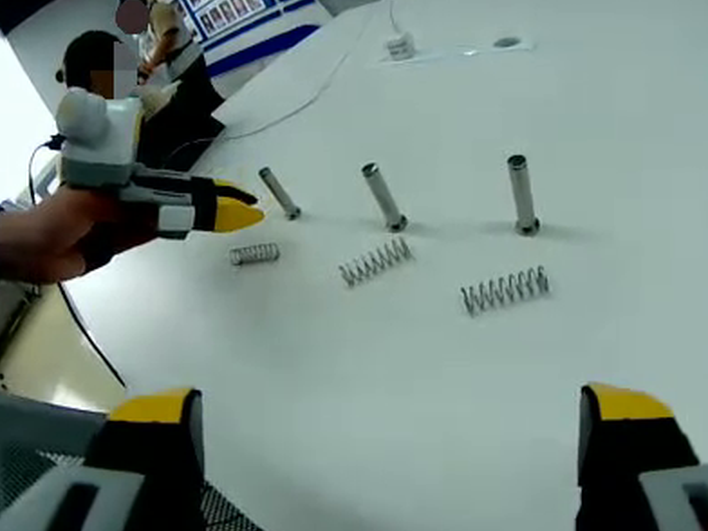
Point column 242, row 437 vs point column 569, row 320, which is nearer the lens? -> point column 569, row 320
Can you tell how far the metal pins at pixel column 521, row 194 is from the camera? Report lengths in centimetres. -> approximately 21.4 cm
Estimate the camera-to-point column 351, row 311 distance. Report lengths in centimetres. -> approximately 26.4 cm
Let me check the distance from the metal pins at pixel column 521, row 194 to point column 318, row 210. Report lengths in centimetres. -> approximately 20.0 cm
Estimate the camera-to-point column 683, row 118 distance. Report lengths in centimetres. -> approximately 22.1 cm
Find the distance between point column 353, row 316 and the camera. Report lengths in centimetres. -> approximately 26.0 cm
